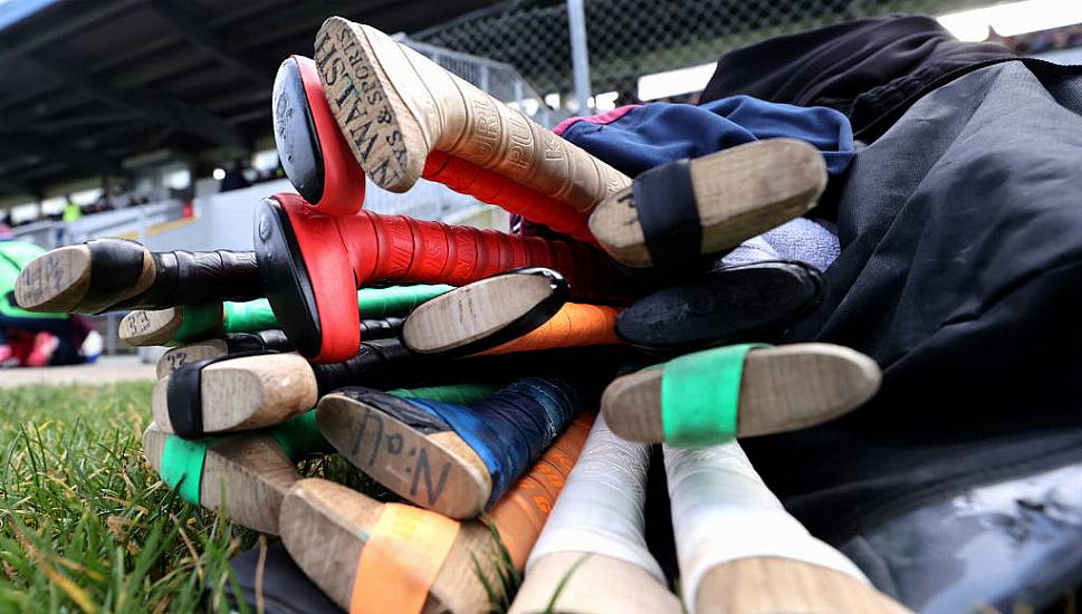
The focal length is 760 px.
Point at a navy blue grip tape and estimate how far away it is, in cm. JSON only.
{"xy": [510, 427], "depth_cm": 21.9}
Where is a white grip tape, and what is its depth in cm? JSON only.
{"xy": [602, 504], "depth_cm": 19.4}
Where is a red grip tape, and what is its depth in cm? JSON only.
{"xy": [506, 194], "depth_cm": 26.1}
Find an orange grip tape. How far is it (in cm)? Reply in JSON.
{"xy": [538, 491], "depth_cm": 21.7}
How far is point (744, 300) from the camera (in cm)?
20.4
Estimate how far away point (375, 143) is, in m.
0.205
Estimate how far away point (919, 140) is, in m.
0.262
